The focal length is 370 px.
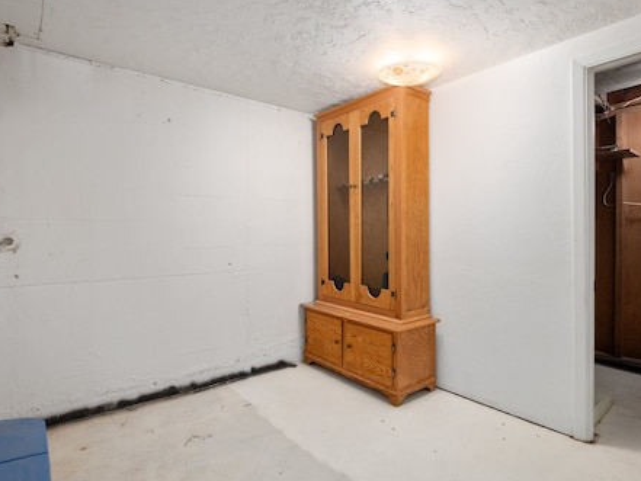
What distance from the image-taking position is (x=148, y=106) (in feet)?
8.41

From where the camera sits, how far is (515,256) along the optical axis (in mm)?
2351

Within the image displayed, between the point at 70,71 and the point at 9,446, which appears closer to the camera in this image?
the point at 9,446

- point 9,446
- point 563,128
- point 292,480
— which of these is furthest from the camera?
point 563,128

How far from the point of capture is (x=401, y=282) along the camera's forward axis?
2.59 metres

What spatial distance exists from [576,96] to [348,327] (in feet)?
6.80

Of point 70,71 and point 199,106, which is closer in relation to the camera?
point 70,71

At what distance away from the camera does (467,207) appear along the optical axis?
2.58 m

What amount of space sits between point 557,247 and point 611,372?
1.76m

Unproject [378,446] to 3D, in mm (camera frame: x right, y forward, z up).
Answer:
(316, 2033, -1122)

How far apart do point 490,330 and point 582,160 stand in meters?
1.18

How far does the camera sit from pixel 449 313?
106 inches

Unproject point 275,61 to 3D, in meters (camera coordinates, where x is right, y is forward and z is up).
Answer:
(-0.29, 2.35, 1.15)

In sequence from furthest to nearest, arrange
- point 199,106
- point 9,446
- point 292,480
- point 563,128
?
point 199,106, point 563,128, point 292,480, point 9,446

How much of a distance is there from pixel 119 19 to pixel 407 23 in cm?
149

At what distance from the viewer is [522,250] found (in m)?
2.32

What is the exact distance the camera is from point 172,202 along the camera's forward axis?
268 cm

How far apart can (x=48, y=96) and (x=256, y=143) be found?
4.61 ft

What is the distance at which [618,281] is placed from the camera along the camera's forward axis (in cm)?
337

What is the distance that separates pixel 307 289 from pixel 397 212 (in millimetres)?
1233

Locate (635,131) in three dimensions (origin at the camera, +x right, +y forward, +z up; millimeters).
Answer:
(2824, 3288, 981)

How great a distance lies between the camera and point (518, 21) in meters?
1.90
